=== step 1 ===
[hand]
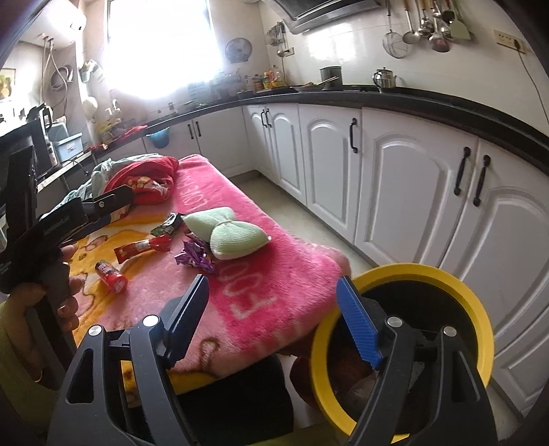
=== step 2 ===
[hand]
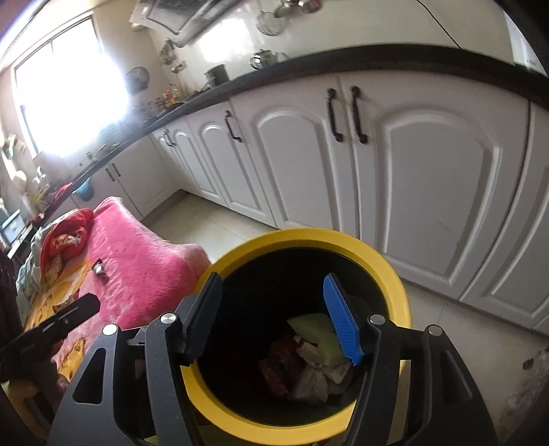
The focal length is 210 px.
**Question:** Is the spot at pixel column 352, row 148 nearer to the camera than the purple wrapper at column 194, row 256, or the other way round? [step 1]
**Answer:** purple wrapper at column 194, row 256

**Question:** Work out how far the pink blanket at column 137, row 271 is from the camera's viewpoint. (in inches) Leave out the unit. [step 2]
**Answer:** 10.6

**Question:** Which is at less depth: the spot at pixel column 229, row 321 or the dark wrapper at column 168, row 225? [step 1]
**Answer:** spot at pixel column 229, row 321

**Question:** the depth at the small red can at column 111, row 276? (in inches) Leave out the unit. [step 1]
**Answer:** 9.7

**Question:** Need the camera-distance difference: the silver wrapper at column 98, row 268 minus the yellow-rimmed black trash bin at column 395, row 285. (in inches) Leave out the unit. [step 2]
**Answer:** 4.0

